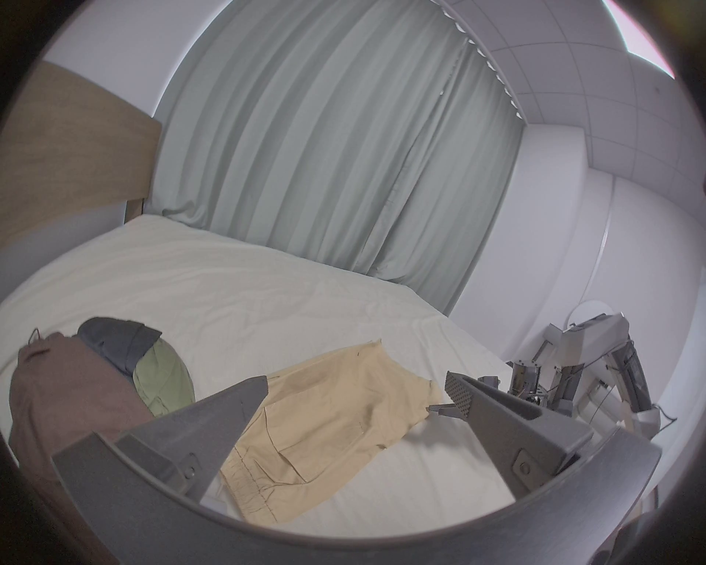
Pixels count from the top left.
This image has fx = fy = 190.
the spot at [462, 123] depth - 112 cm
shallower of the spot at [200, 292] and the spot at [315, 394] - the spot at [315, 394]
depth reading for the spot at [518, 280] - 165 cm
depth reading for the spot at [286, 213] - 104 cm
the spot at [514, 319] vs the spot at [378, 426] nearer - the spot at [378, 426]
